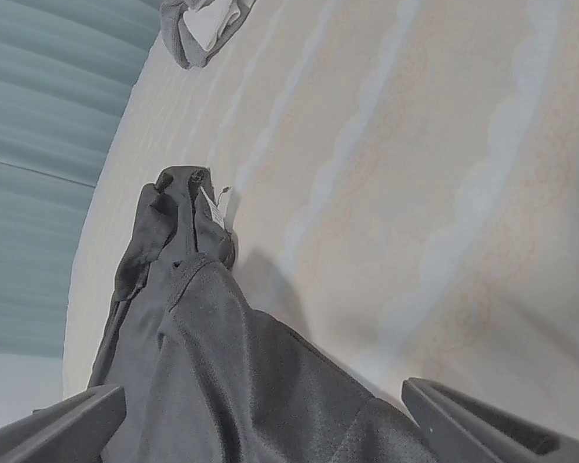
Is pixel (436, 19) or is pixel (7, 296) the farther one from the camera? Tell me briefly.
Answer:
Pixel (7, 296) is more distant.
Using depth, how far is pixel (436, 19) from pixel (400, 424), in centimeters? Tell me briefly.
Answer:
About 18.2 cm, straight-line.
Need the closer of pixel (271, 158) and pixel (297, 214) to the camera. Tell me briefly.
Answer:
Closer: pixel (297, 214)
